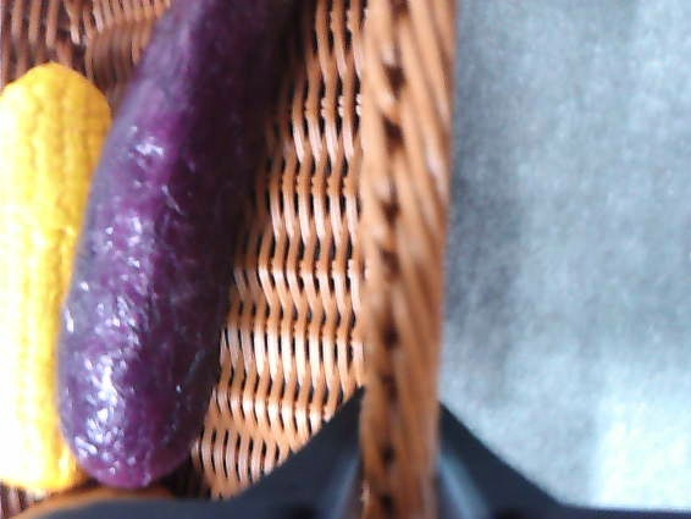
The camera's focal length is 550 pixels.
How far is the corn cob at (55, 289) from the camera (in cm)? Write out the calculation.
Real size ≈ 13.2 cm
Edges: (55, 64), (55, 492)
Apparent size = 492 - 64 = 428 px
Depth = focal length × real size / apparent size = 550 × 13.2 / 428 = 17.0 cm
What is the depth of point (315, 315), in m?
0.168
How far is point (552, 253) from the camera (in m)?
0.150
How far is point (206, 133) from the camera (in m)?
0.140
